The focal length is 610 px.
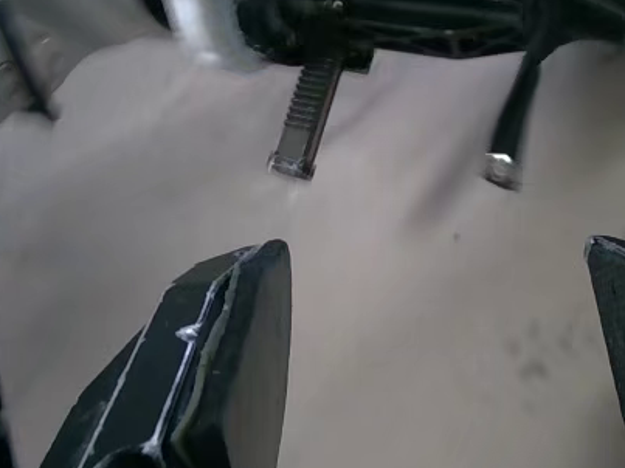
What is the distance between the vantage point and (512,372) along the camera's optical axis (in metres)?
0.16

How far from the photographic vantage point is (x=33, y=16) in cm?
20.3

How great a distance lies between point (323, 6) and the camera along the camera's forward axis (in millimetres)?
168

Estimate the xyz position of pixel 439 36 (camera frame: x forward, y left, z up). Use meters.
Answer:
(0.165, -0.035, 0.055)

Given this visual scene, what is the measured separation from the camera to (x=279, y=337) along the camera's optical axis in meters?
0.09

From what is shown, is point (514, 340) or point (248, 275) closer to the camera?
point (248, 275)

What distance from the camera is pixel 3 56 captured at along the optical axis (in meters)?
0.21

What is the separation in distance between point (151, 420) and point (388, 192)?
156 millimetres

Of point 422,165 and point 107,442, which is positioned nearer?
point 107,442

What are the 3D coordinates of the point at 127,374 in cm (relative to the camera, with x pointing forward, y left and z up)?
(6.6, 1.9, -1.5)

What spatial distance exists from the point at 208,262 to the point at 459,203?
12.5cm

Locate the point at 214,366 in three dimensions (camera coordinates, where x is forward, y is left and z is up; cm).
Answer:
(6.5, 1.0, -1.4)

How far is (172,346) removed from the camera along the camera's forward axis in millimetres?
68

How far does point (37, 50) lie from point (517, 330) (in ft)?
0.59

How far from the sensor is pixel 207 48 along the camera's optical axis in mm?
180

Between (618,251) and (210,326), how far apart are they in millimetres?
59

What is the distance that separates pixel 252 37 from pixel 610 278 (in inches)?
5.08

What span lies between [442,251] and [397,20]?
7.0cm

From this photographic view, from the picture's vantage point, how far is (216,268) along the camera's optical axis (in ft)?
0.27

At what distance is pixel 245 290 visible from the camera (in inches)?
3.02

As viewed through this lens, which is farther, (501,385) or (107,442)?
(501,385)
